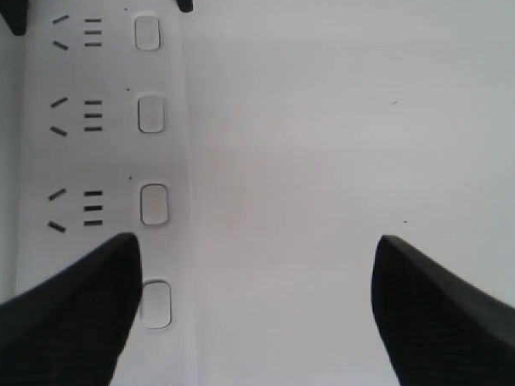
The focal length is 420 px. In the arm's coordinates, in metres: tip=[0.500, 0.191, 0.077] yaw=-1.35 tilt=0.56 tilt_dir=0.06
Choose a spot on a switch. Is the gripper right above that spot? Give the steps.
Switch: at (154, 195)
Spot straight below the gripper: (233, 272)
Error right in the picture ≈ -0.038 m
Error up in the picture ≈ 0.034 m
Picture right, in the arm's axes = (cos(yaw), sin(yaw)) = (cos(-1.35), sin(-1.35)) = (0.219, -0.976)
Picture up, in the arm's axes = (-sin(yaw), cos(yaw)) = (0.976, 0.219)
Move = error right × picture right + error up × picture up = -0.038 × (0.219, -0.976) + 0.034 × (0.976, 0.219) = (0.025, 0.045) m
New position = tip + move = (0.500, 0.191) + (0.025, 0.045) = (0.525, 0.236) m
Length of the move = √(0.025² + 0.045²) = 0.051 m
Lined up (within 0.02 m)? 0.051 ≥ 0.02, so no
